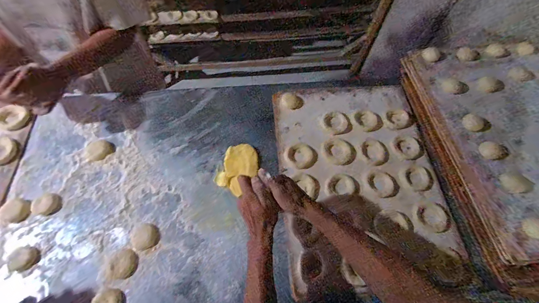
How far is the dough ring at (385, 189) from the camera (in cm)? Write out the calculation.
Edge pixels: (367, 184), (397, 184)
True span ≈ 7.9 cm
Span in the image = 397 - 367 = 30 px
Focal length ≈ 260 px
Depth = focal length * true span / span in the image = 260 * 7.9 / 30 = 68.5 cm
